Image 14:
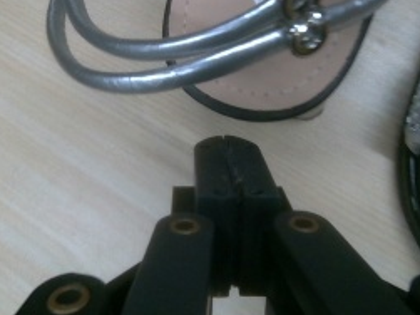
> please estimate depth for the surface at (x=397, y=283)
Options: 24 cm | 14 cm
14 cm
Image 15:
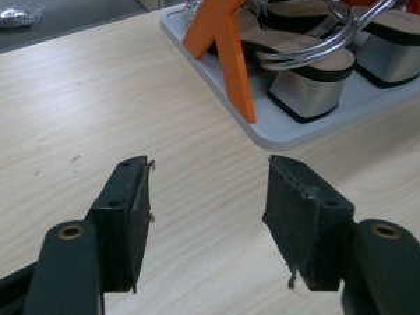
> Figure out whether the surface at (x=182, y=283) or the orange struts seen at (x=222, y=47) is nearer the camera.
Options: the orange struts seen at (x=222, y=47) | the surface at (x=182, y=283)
the surface at (x=182, y=283)
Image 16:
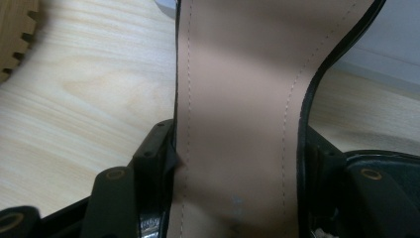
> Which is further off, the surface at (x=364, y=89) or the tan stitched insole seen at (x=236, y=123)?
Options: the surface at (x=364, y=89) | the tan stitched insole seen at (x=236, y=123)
the surface at (x=364, y=89)
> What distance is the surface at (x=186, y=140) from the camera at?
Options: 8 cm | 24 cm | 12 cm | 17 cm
8 cm
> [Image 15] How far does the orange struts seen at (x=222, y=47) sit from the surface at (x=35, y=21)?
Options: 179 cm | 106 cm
179 cm
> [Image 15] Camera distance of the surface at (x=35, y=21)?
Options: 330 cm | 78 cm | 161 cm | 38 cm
161 cm
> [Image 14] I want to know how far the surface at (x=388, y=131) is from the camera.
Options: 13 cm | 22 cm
13 cm
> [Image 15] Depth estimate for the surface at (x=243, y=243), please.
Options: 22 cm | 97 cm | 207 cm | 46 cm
22 cm
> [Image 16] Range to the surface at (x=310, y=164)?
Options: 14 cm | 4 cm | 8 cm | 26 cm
8 cm
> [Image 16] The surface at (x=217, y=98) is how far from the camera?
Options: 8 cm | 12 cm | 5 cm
8 cm
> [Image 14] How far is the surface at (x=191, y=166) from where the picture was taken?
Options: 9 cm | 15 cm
15 cm
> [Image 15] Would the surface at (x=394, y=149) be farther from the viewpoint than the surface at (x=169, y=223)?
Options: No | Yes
Yes
